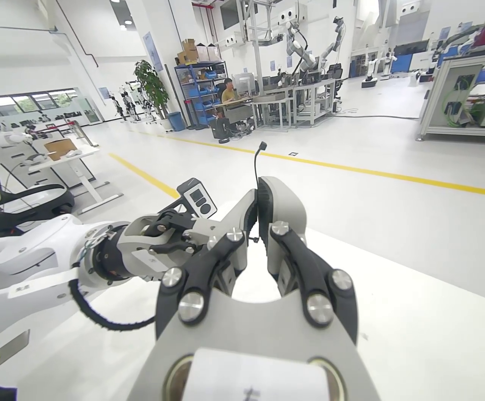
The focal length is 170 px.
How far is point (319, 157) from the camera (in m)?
2.47
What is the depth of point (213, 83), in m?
4.70
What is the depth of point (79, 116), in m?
5.53
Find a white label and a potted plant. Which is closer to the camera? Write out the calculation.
White label: at (219, 375), depth ~ 4.3 cm
Potted plant: at (145, 73), depth ~ 458.5 cm
Compare the depths: 4.3 < 458.5
Answer: white label
